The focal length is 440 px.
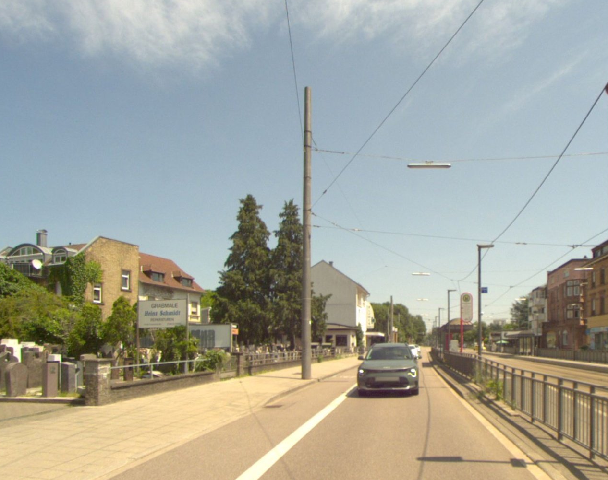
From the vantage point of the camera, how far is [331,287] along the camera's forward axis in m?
65.5

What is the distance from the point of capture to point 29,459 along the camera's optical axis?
20.8 feet

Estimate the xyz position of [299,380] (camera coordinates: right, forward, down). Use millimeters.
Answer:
(-135, 17880, 5839)

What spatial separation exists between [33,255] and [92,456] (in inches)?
1881

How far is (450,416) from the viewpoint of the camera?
8.74 metres

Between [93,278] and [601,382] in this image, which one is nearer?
[601,382]

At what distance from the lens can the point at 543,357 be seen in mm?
40150

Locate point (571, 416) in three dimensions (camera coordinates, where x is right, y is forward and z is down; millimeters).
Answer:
(3678, 5158, 2350)

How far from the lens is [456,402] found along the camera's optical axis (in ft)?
35.7

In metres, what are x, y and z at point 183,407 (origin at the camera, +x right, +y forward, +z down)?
(-2.92, 10.72, 4.12)

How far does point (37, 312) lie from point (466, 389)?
17.6m

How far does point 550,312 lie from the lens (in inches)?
2815

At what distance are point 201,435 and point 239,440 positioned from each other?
0.87 metres

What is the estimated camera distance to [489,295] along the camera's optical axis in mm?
13683

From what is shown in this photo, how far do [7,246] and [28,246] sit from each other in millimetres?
7614

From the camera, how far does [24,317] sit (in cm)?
1961

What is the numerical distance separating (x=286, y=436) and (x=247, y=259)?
38081 millimetres

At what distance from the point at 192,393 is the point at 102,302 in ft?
122

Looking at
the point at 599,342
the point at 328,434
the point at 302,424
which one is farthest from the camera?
the point at 599,342

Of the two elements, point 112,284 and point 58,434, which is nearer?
point 58,434

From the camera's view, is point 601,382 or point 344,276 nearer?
point 601,382

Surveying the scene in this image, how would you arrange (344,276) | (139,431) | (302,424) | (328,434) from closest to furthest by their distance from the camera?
1. (328,434)
2. (139,431)
3. (302,424)
4. (344,276)

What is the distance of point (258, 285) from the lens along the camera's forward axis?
43.8 m
